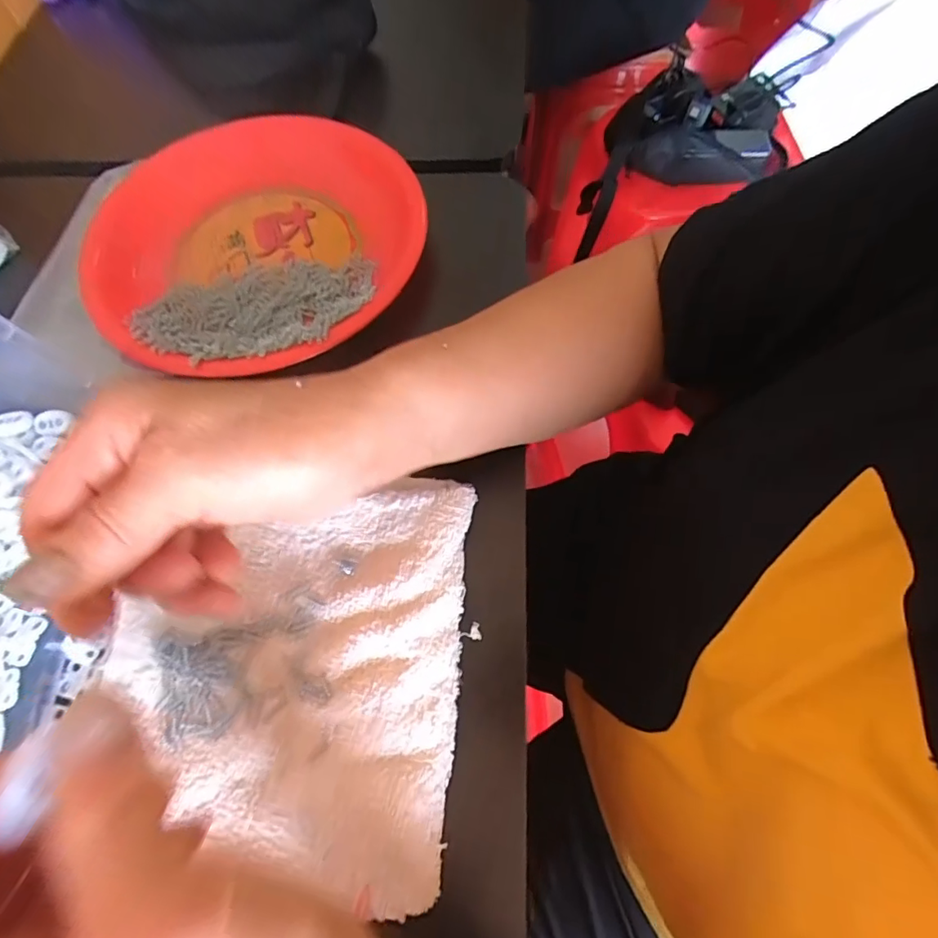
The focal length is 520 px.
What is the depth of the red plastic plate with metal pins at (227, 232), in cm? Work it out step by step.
Endpoints: (80, 249), (424, 249)
Physical size ≈ 23.7 cm
Apparent size = 424 − 80 = 344 px
Depth = focal length × physical size ÷ apparent size = 520 × 23.7 ÷ 344 = 35.8 cm
